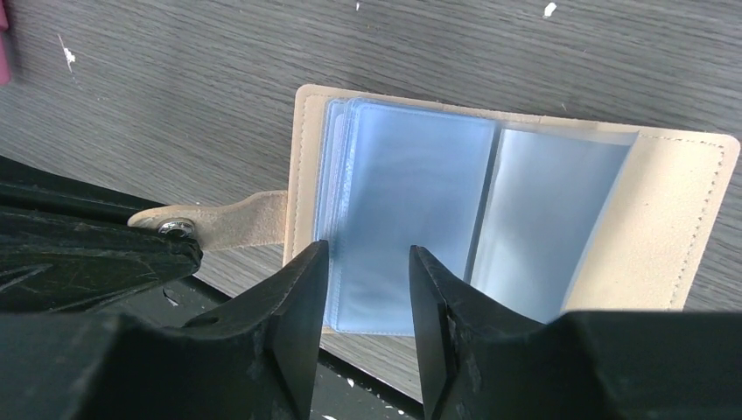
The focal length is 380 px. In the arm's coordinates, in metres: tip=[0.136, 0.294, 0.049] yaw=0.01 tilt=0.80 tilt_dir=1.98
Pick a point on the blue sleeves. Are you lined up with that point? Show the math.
Blue sleeves: at (411, 193)
Where the gripper would land if it went straight down: (368, 252)
Gap right in the image ≈ 0.015 m
Gap up in the image ≈ 0.024 m
Image right, in the arm's axes = (cos(yaw), sin(yaw)) = (cos(0.01), sin(0.01)) = (1.000, 0.010)
Image up, in the arm's axes = (-sin(yaw), cos(yaw)) = (-0.010, 1.000)
Move = gap right * image right + gap up * image up = 0.015 * (1.000, 0.010) + 0.024 * (-0.010, 1.000) = (0.015, 0.024) m
New position = tip + move = (0.136, 0.294) + (0.015, 0.024) = (0.151, 0.318) m
Length of the move = sqrt(0.015^2 + 0.024^2) = 0.028 m
Lined up (within 0.02 m)? 0.028 >= 0.02, so no
